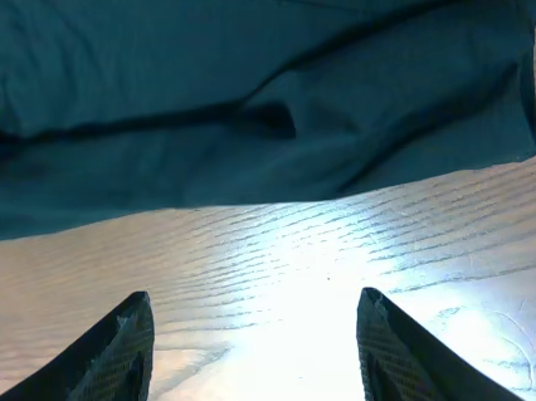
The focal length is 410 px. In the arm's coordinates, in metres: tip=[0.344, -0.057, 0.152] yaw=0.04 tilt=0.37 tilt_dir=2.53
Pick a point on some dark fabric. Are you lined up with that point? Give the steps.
Dark fabric: pixel (234, 76)
Spot straight below the gripper: (332, 180)
Error right in the image ~ -0.064 m
Error up in the image ~ 0.061 m
Image right, in the arm's axes = (cos(yaw), sin(yaw)) = (cos(0.04), sin(0.04)) = (0.999, 0.040)
Image up, in the arm's axes = (-sin(yaw), cos(yaw)) = (-0.040, 0.999)
Move = error right * image right + error up * image up = -0.064 * (0.999, 0.040) + 0.061 * (-0.040, 0.999) = (-0.066, 0.058) m
New position = tip + move = (0.344, -0.057) + (-0.066, 0.058) = (0.278, 0.001) m
Length of the move = sqrt((-0.066)**2 + 0.058**2) = 0.088 m
Lined up (within 0.02 m)? 0.088 >= 0.02, so no
